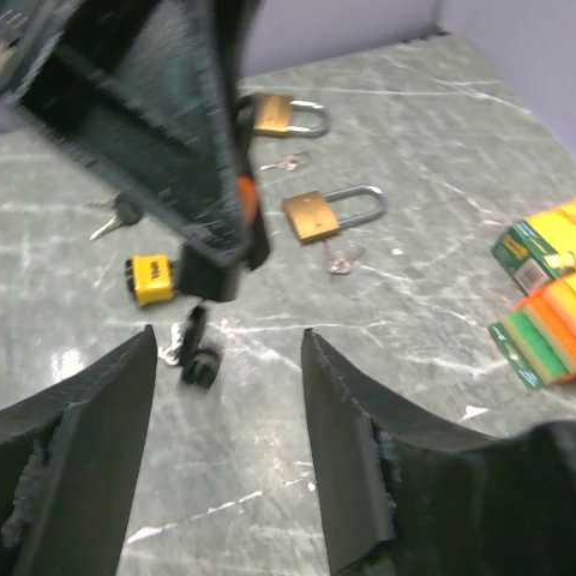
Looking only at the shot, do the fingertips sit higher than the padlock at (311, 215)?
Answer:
no
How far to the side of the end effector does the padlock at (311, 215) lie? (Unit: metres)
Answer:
right: 0.076 m
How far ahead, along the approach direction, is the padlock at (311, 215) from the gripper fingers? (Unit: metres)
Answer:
about 0.307 m
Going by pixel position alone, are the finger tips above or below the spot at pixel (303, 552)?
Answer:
above
